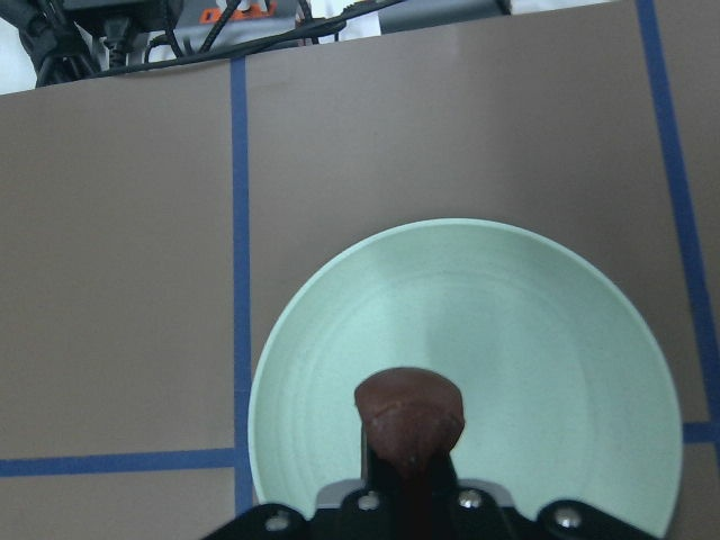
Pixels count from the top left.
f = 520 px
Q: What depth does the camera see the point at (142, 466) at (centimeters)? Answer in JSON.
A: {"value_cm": 28.4}
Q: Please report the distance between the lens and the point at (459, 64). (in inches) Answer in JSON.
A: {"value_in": 11.9}
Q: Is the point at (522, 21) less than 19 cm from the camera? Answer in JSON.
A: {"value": false}
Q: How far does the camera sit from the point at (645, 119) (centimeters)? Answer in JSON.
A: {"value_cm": 28.2}
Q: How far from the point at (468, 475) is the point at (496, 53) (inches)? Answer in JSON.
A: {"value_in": 9.2}
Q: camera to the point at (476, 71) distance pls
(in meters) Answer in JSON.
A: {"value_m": 0.301}
